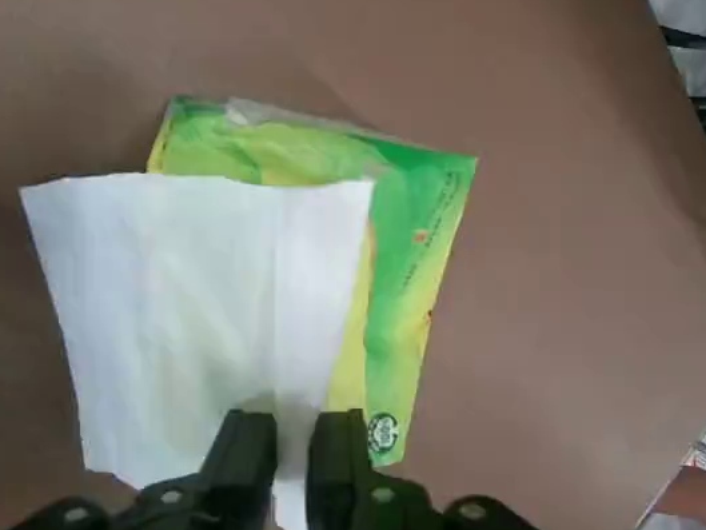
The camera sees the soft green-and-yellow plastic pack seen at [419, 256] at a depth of 0.19 m.
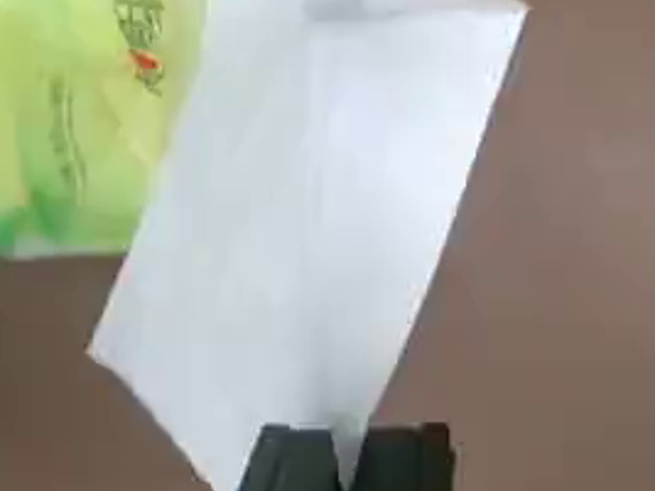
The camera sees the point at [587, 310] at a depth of 0.43 m.
